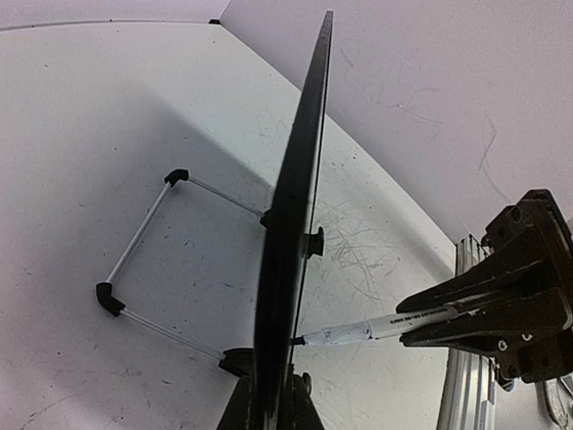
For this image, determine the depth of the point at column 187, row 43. ~21.7 inches
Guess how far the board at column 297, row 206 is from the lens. ~2.5 inches
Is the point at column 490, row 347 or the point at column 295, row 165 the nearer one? the point at column 295, row 165
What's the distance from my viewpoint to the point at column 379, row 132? ~26.9 inches
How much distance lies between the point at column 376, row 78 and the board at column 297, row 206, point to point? ~26.2 inches
